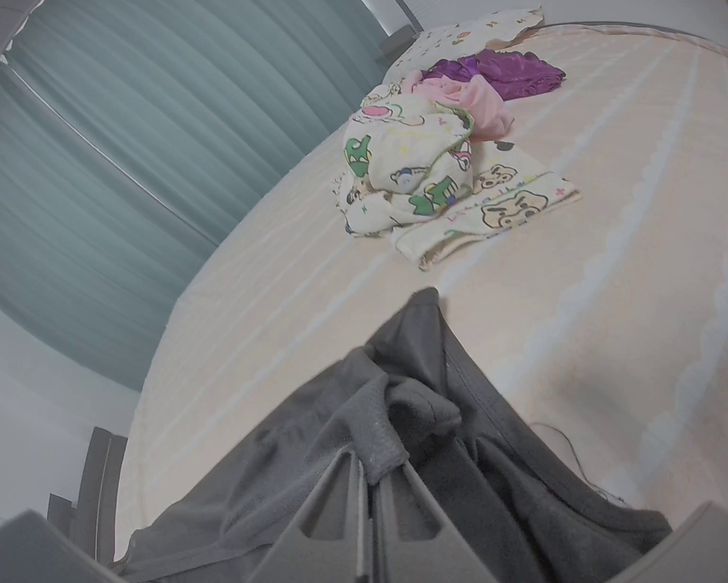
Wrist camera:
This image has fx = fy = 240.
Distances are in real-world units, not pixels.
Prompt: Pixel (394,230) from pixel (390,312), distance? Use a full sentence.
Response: The distance from pixel (394,230) to pixel (390,312) is 8.4 centimetres.

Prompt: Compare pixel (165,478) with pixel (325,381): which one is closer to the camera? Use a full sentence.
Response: Of pixel (165,478) and pixel (325,381), nearest the camera position is pixel (325,381).

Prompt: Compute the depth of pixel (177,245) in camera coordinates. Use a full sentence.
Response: The camera is separated from pixel (177,245) by 132.2 centimetres.

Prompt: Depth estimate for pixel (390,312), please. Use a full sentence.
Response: The depth of pixel (390,312) is 18.5 centimetres.

